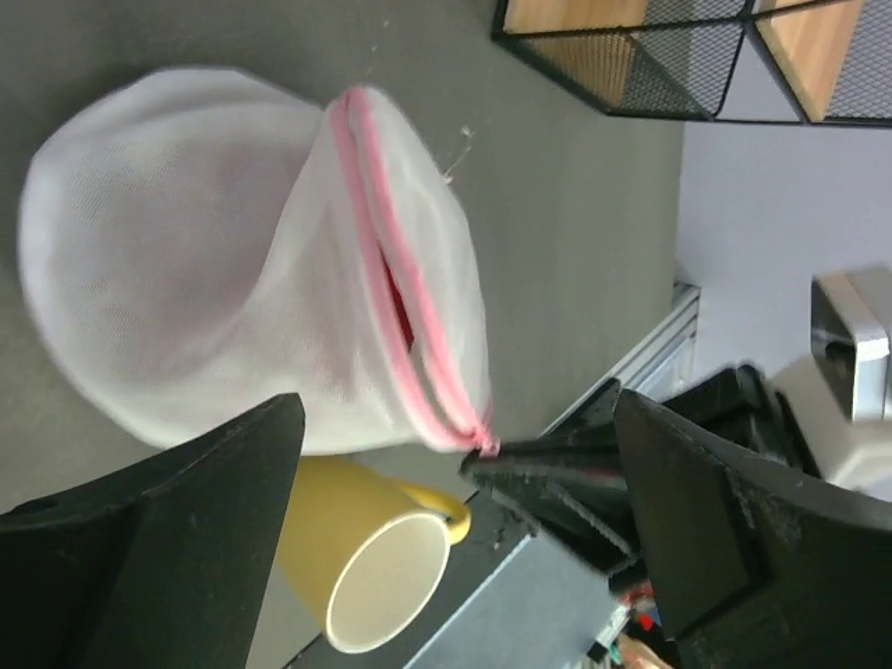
[request] How far to the left or right of where the gripper is pointing is the laundry bag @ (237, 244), in centimeters? A rough figure will do.
[reply] left by 9
[request] Report the distance the laundry bag lies ahead of the fingertips along the gripper's heading. Give it in centimeters. A rough figure will do.
[reply] 8
